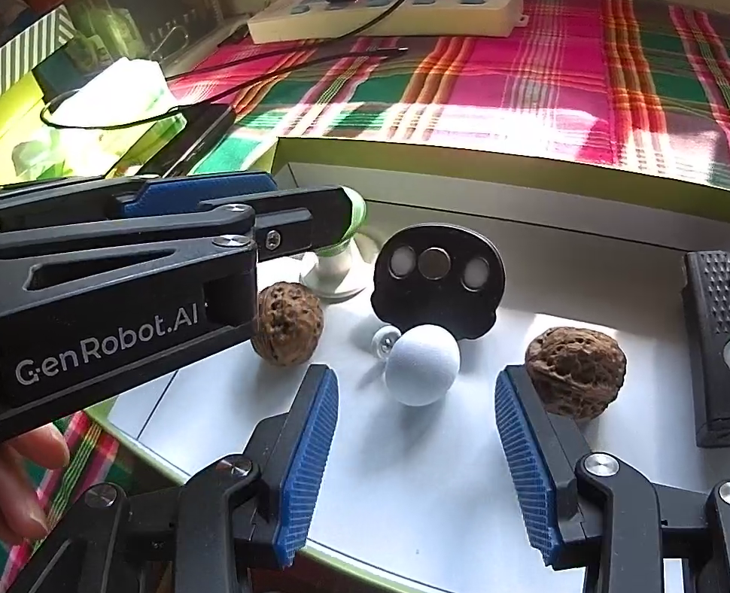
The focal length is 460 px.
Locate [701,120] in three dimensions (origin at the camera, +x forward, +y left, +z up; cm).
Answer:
(19.4, -18.5, 9.6)

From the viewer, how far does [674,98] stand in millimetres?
216

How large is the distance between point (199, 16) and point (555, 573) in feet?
1.961

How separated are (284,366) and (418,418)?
0.050m

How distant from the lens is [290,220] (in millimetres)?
120

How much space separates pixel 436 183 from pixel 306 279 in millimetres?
66

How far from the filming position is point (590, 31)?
0.287 meters

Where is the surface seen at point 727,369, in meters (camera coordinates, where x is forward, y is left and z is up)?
(0.103, -0.104, -0.024)

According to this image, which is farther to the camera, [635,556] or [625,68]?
[625,68]

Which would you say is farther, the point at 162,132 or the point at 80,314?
the point at 162,132

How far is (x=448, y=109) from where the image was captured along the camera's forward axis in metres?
0.246

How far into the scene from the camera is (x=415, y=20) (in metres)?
0.318

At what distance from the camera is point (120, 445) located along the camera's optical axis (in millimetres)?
167

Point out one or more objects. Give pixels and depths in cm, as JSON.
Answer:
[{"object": "black remote", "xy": [728, 348], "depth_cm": 10.6}, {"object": "black disc", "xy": [439, 275], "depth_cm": 14.8}, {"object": "white ball", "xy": [421, 364], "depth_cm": 13.3}]

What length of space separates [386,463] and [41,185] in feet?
0.478

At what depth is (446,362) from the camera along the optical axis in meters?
0.135

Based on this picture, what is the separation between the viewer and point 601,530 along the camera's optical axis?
0.064 metres
